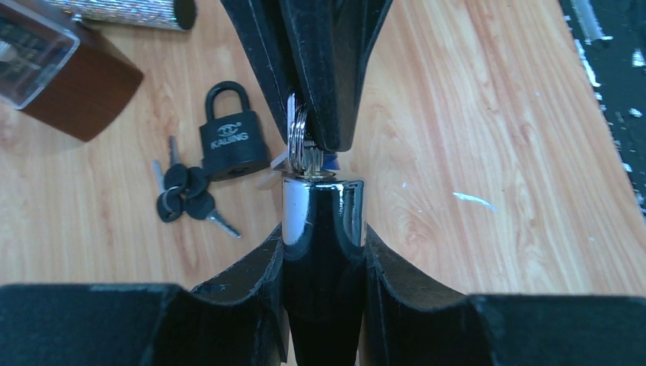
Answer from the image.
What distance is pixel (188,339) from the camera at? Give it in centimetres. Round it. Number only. 4
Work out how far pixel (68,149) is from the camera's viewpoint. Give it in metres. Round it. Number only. 0.33
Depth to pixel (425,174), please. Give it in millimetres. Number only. 270
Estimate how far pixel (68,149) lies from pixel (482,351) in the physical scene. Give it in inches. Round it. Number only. 16
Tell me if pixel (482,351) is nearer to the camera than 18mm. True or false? false
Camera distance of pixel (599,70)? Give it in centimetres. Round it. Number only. 26
